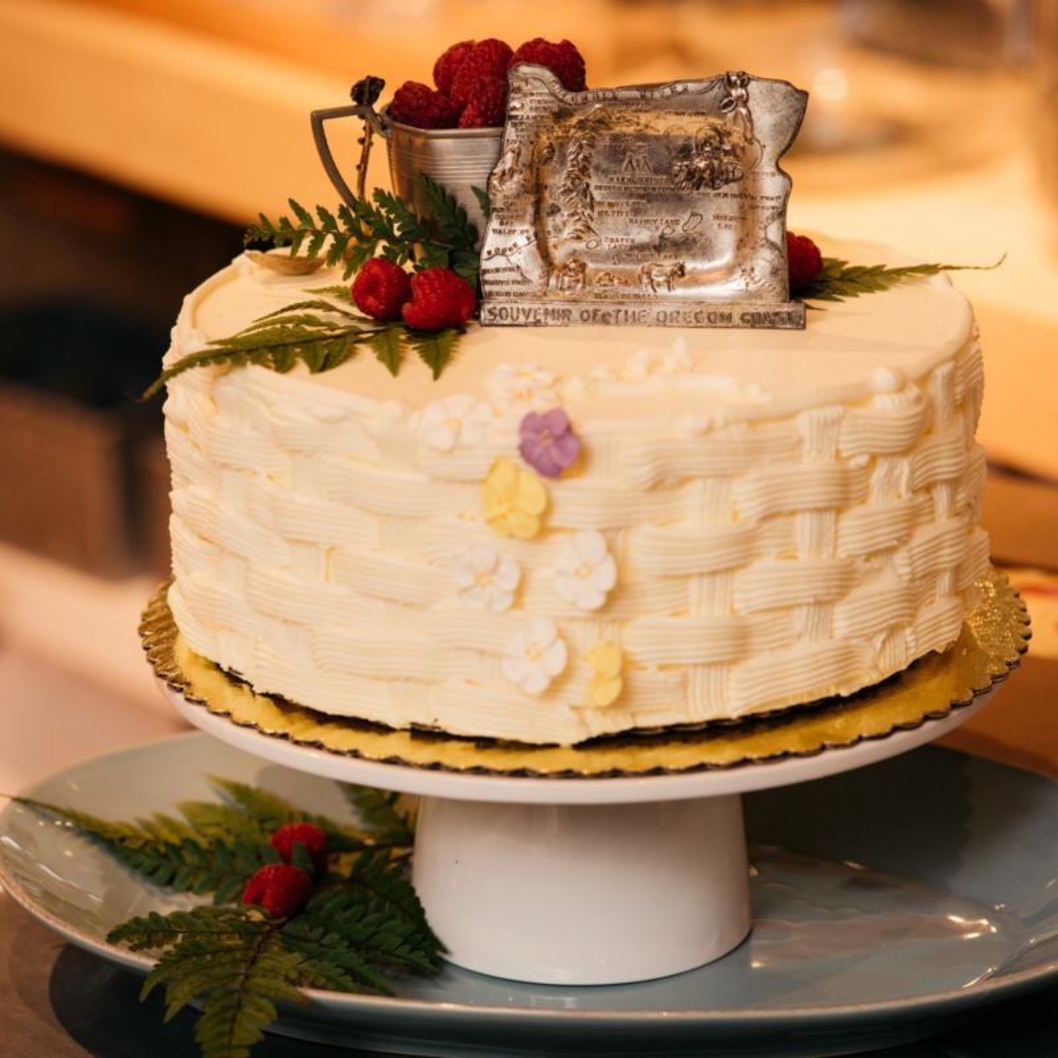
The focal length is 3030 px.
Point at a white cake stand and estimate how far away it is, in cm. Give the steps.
Location: (578, 854)
Edges: (168, 696), (962, 722)
Apparent size = √((962 − 168)² + (722 − 696)²) = 794 px
Physical size ≈ 25.1 cm
Depth = focal length × physical size / apparent size = 3030 × 25.1 / 794 = 95.8 cm
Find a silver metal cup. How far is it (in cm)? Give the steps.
Location: (415, 158)
Edges: (312, 135), (489, 172)
Apparent size = √((489 − 312)² + (172 − 135)²) = 181 px
Physical size ≈ 5.7 cm
Depth = focal length × physical size / apparent size = 3030 × 5.7 / 181 = 95.4 cm
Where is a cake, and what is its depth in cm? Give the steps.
Location: (582, 515)
Edges: (172, 534), (979, 495)
Apparent size = √((979 − 172)² + (534 − 495)²) = 808 px
Physical size ≈ 23.6 cm
Depth = focal length × physical size / apparent size = 3030 × 23.6 / 808 = 88.5 cm
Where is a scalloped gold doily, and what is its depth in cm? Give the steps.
Location: (630, 755)
Edges: (167, 683), (1020, 656)
Apparent size = √((1020 − 167)² + (683 − 656)²) = 853 px
Physical size ≈ 25.5 cm
Depth = focal length × physical size / apparent size = 3030 × 25.5 / 853 = 90.6 cm
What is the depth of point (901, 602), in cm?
91.5
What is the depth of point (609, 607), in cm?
87.1
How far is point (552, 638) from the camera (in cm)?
86.9
